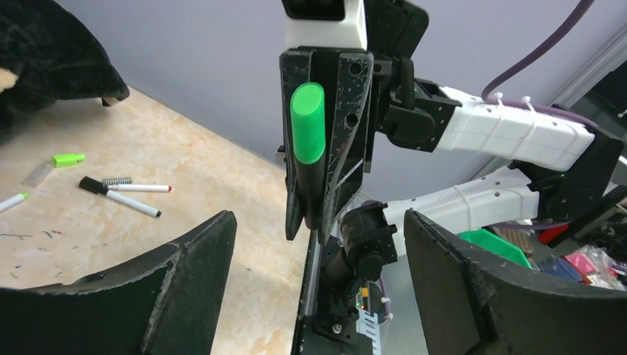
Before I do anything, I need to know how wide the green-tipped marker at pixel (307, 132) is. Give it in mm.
16 mm
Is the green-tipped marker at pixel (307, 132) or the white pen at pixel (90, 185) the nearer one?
the green-tipped marker
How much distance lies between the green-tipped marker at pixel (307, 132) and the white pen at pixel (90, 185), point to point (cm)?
38.7 cm
